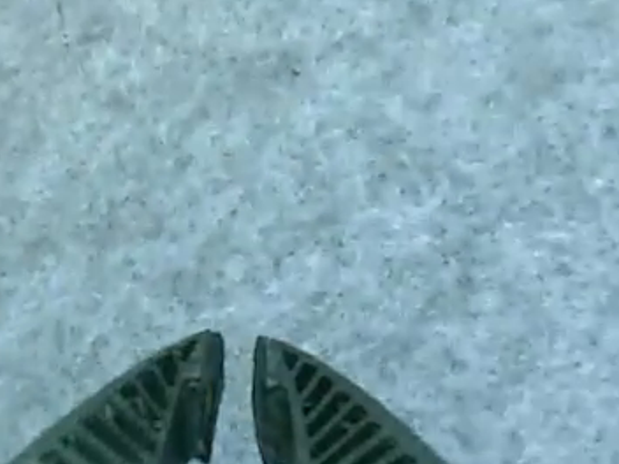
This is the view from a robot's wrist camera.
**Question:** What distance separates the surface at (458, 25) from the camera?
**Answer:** Around 0.156 m

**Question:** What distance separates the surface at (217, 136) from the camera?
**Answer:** Around 0.155 m

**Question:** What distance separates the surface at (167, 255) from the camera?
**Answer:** Around 0.150 m

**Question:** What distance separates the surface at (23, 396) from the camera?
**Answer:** Around 0.146 m

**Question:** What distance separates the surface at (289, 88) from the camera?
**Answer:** Around 0.156 m

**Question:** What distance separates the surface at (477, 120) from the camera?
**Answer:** Around 0.152 m

